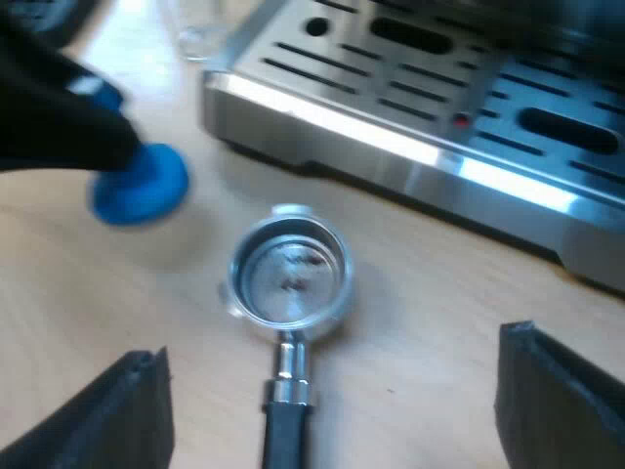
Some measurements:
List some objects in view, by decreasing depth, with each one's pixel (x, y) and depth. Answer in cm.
1. clear glass: [200, 25]; 42.6 cm
2. silver espresso machine: [506, 117]; 33.2 cm
3. black plastic object: [284, 447]; 26.7 cm
4. black plastic object: [555, 408]; 8.9 cm
5. black plastic object: [123, 419]; 8.8 cm

